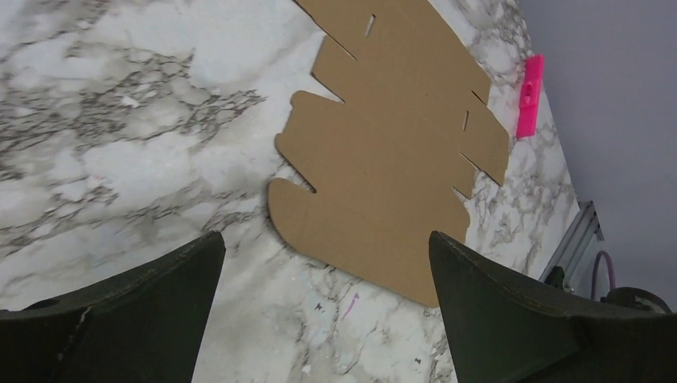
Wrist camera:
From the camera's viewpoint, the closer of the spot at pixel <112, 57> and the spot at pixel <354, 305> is the spot at pixel <112, 57>.
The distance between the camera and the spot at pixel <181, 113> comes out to 22.6 cm.
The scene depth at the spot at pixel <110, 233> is 19.5 cm.
